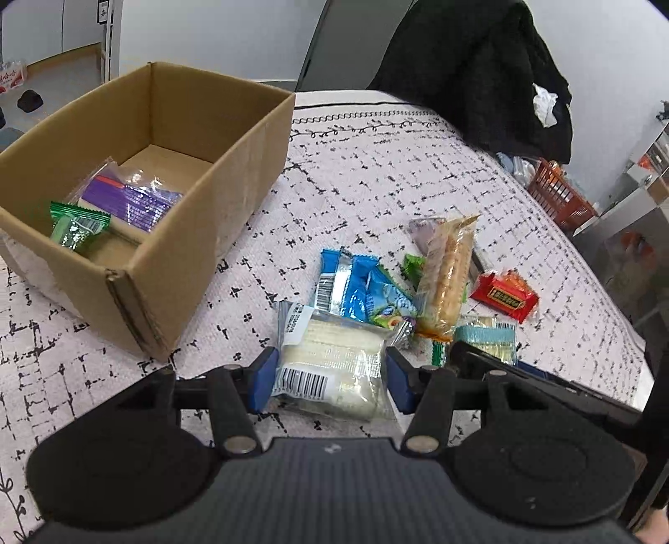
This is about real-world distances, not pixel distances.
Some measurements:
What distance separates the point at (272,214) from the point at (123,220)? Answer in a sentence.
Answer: The distance separating the point at (272,214) and the point at (123,220) is roughly 12.7 centimeters.
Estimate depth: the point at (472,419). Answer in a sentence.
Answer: Along the camera's viewing axis, the point at (472,419) is 19.3 centimeters out.
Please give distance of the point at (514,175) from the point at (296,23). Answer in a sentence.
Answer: The vector from the point at (514,175) to the point at (296,23) has a length of 123.6 centimeters.
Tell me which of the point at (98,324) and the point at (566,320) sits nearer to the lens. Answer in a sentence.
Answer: Between the point at (98,324) and the point at (566,320), the one that comes first in depth is the point at (98,324).
